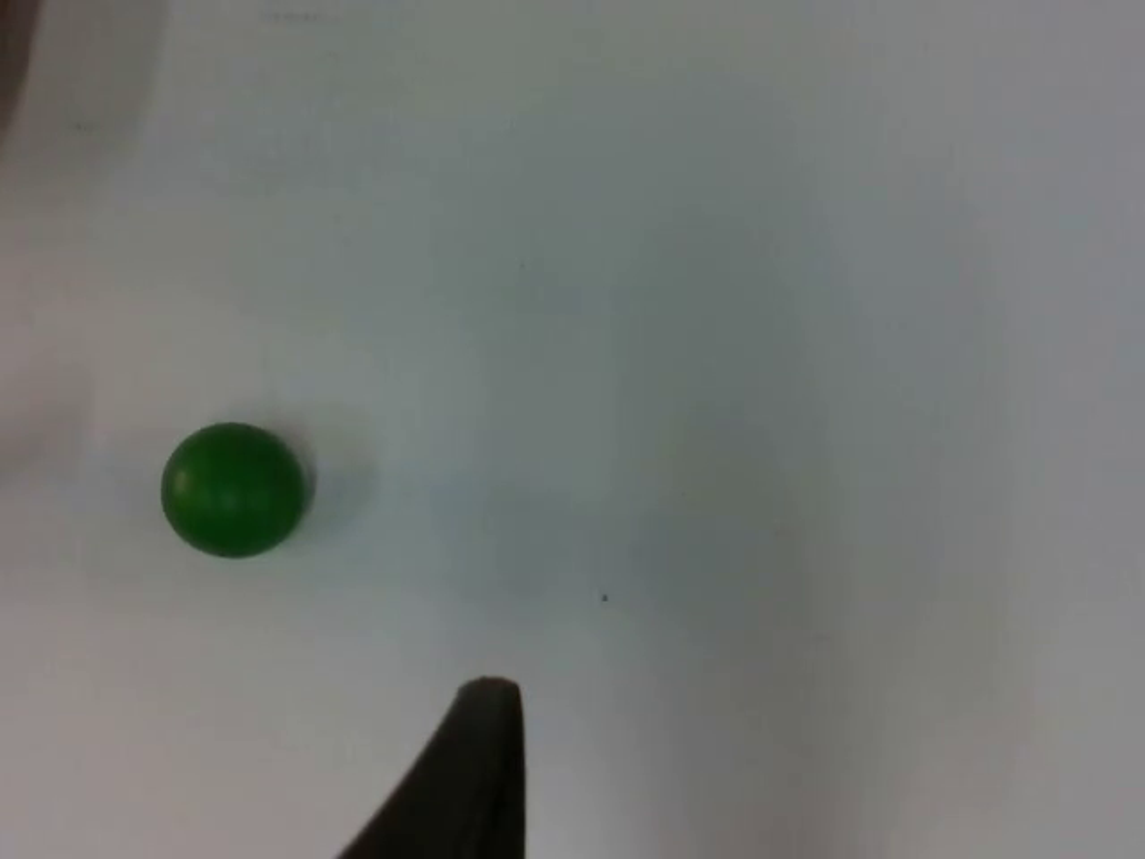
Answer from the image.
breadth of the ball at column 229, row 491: 4 cm
